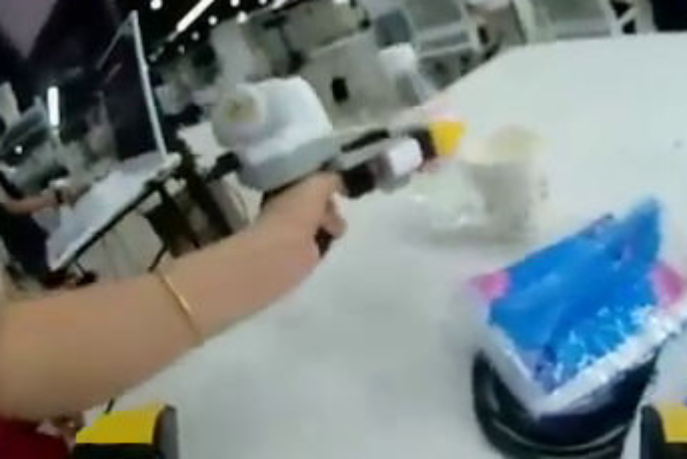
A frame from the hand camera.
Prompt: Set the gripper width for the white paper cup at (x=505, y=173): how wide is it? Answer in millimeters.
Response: 54

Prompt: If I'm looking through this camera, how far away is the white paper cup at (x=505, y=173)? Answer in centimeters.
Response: 31.2

